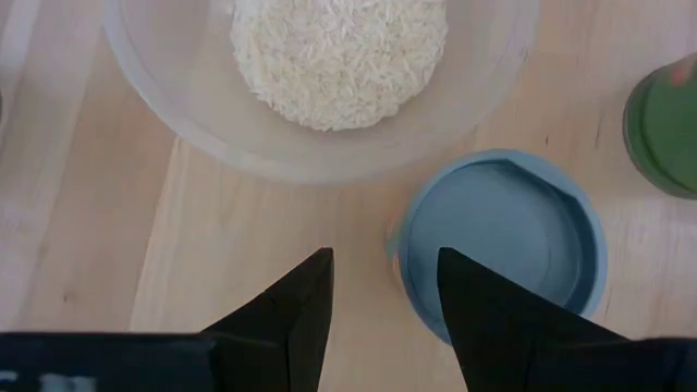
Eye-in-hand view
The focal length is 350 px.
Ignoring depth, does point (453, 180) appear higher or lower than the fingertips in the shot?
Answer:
higher
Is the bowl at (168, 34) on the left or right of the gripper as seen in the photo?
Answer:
left
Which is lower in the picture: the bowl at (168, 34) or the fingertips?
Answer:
the fingertips
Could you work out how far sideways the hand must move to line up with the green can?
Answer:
12.4 cm right
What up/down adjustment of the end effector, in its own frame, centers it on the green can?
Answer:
4.3 cm up
